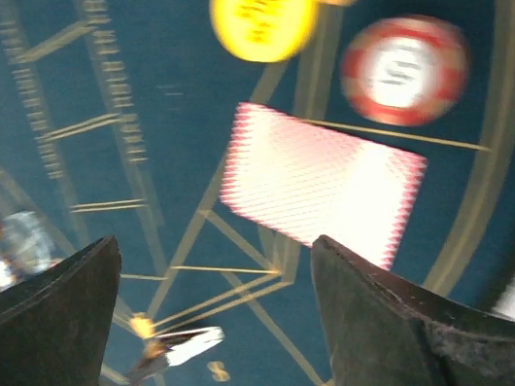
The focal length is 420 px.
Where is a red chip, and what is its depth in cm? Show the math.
Location: (402, 60)
Edges: (403, 17), (403, 125)
Apparent span = 125 - 17 = 108 px
Actual span ≈ 4.0 cm
Distance = focal length · actual span / apparent span = 420 · 4.0 / 108 = 15.6 cm
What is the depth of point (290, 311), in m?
0.253
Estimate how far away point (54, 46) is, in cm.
30.3
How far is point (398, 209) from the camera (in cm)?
19.5
